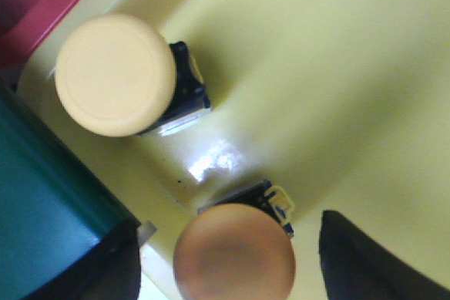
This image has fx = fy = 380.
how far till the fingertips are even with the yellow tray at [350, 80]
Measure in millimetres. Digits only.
88
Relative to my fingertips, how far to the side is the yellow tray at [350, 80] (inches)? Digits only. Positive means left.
-2.3
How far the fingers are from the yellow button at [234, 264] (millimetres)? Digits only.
6
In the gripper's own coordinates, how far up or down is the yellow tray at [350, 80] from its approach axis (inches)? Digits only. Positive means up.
1.3
